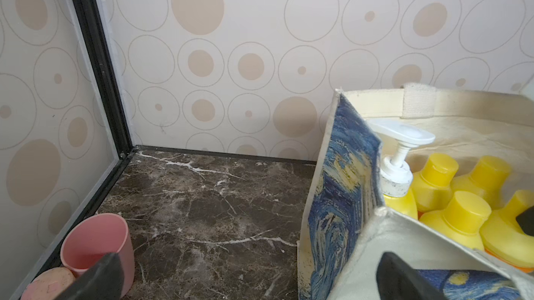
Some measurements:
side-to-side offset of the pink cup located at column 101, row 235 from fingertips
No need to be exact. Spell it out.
Left twenty-one centimetres
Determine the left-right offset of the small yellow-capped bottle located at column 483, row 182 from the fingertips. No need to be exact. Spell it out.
Right twenty-five centimetres
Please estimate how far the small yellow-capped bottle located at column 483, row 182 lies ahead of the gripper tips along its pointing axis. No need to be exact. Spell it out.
Fifteen centimetres
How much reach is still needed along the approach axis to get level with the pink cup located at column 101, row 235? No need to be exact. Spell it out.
Twenty centimetres
